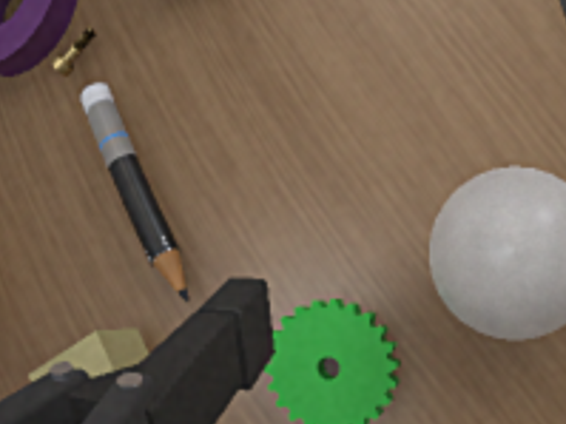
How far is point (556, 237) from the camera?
0.564ft

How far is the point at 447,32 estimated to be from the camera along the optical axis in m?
0.246

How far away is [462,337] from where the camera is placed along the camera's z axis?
0.229 metres

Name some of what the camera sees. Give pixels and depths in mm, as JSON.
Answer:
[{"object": "gear", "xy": [354, 357], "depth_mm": 231}, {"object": "bolt", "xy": [72, 52], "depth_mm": 294}, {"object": "marker", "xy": [132, 186], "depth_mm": 266}, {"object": "ball", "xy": [516, 254], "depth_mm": 173}]

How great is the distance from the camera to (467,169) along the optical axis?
0.236 metres

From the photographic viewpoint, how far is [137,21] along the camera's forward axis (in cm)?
29.4

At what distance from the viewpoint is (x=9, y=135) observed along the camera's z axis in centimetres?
31.1
